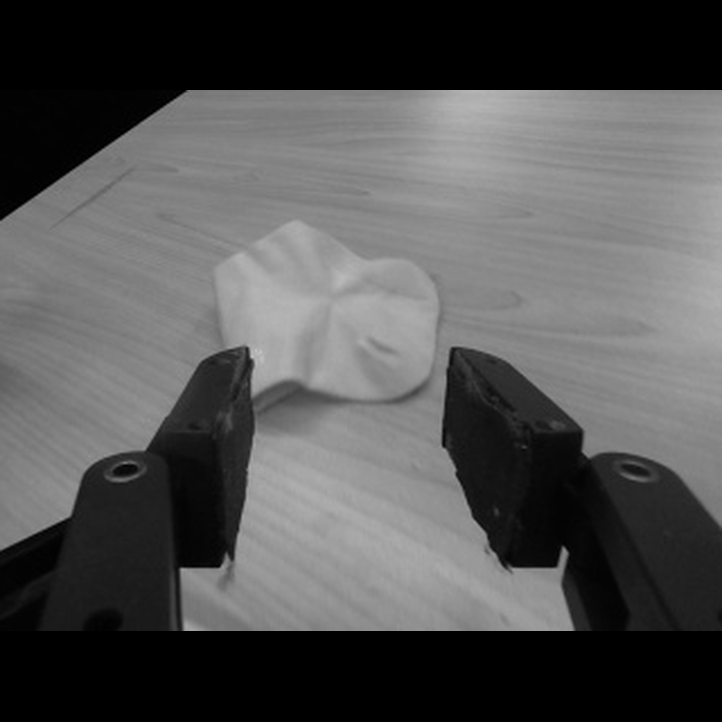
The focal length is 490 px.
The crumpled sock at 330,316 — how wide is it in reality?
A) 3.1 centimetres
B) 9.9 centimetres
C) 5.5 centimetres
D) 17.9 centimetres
B)

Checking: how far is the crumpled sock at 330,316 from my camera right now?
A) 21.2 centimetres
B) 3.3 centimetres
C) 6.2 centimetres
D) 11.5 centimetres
A)

